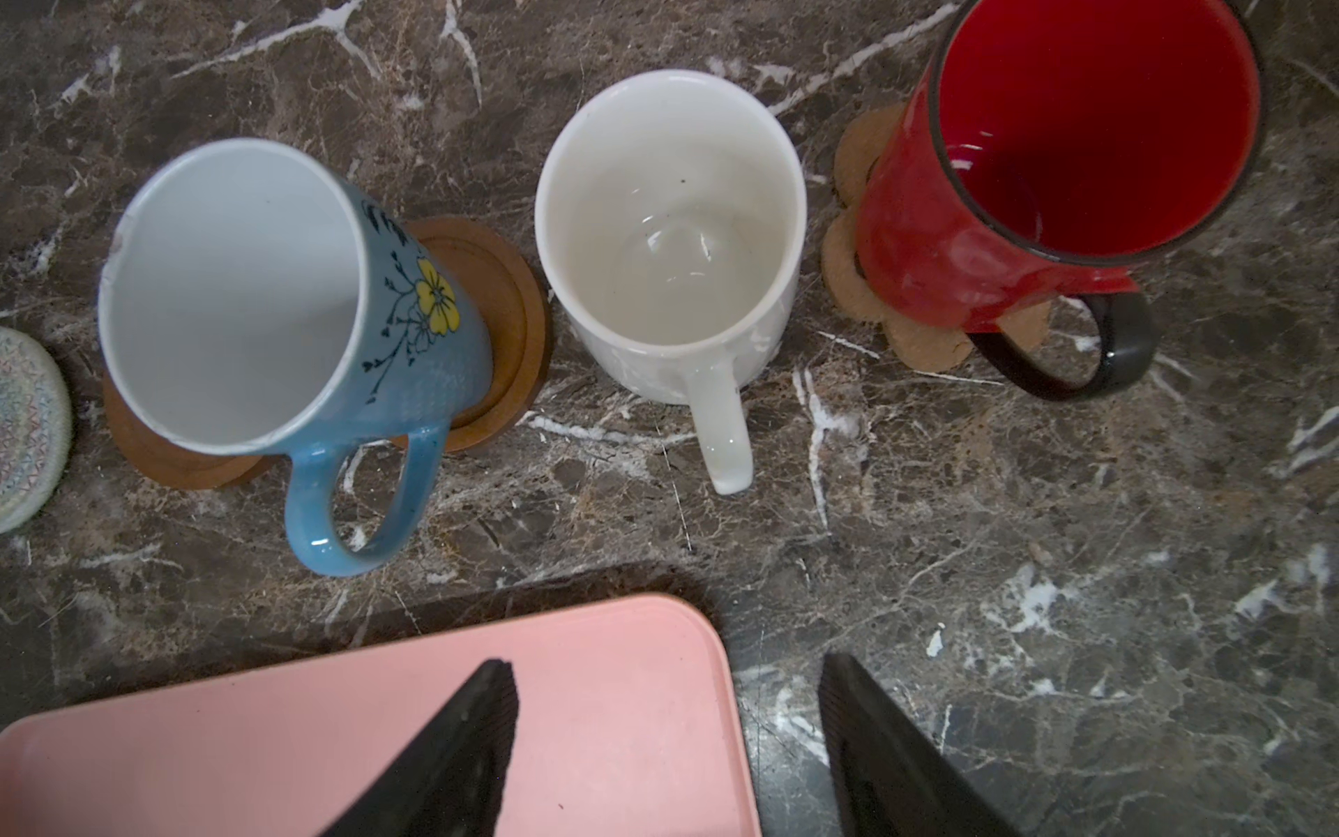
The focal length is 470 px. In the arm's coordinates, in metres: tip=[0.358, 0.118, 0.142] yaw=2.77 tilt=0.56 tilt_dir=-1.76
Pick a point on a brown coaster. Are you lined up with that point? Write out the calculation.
Brown coaster: pixel (932, 350)
Spot straight below the gripper: (696, 553)
Gap right in the image ≈ 0.108 m
Gap up in the image ≈ 0.088 m
Image right, in the arm's axes = (cos(yaw), sin(yaw)) = (cos(2.77), sin(2.77)) = (-0.932, 0.363)
Image up, in the arm's axes = (-sin(yaw), cos(yaw)) = (-0.363, -0.932)
Move = gap right * image right + gap up * image up = 0.108 * (-0.932, 0.363) + 0.088 * (-0.363, -0.932) = (-0.133, -0.043) m
New position = tip + move = (0.358, 0.118) + (-0.133, -0.043) = (0.225, 0.075) m
Length of the move = sqrt((-0.133)^2 + (-0.043)^2) = 0.140 m
Lined up (within 0.02 m)? 0.140 >= 0.02, so no
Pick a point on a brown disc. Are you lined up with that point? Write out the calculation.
Brown disc: pixel (183, 469)
Spot straight below the gripper: (696, 553)
Gap right in the image ≈ -0.262 m
Gap up in the image ≈ 0.039 m
Image right, in the arm's axes = (cos(yaw), sin(yaw)) = (cos(2.77), sin(2.77)) = (-0.932, 0.363)
Image up, in the arm's axes = (-sin(yaw), cos(yaw)) = (-0.363, -0.932)
Move = gap right * image right + gap up * image up = -0.262 * (-0.932, 0.363) + 0.039 * (-0.363, -0.932) = (0.230, -0.131) m
New position = tip + move = (0.358, 0.118) + (0.230, -0.131) = (0.588, -0.013) m
Length of the move = sqrt(0.230^2 + (-0.131)^2) = 0.265 m
Lined up (within 0.02 m)? 0.265 >= 0.02, so no
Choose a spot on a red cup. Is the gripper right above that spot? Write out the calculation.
Red cup: pixel (1071, 149)
Spot straight below the gripper: (696, 553)
Gap right in the image ≈ 0.146 m
Gap up in the image ≈ 0.151 m
Image right, in the arm's axes = (cos(yaw), sin(yaw)) = (cos(2.77), sin(2.77)) = (-0.932, 0.363)
Image up, in the arm's axes = (-sin(yaw), cos(yaw)) = (-0.363, -0.932)
Move = gap right * image right + gap up * image up = 0.146 * (-0.932, 0.363) + 0.151 * (-0.363, -0.932) = (-0.191, -0.088) m
New position = tip + move = (0.358, 0.118) + (-0.191, -0.088) = (0.167, 0.030) m
Length of the move = sqrt((-0.191)^2 + (-0.088)^2) = 0.210 m
Lined up (within 0.02 m)? 0.210 >= 0.02, so no
